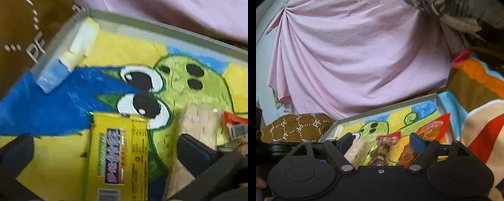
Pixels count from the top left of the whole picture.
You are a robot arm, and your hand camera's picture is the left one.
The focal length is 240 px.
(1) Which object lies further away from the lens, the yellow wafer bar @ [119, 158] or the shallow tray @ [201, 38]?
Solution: shallow tray
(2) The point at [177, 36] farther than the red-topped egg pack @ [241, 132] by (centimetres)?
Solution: 8.0
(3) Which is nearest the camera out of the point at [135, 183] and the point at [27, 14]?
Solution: point at [135, 183]
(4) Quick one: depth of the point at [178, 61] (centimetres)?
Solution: 30.4
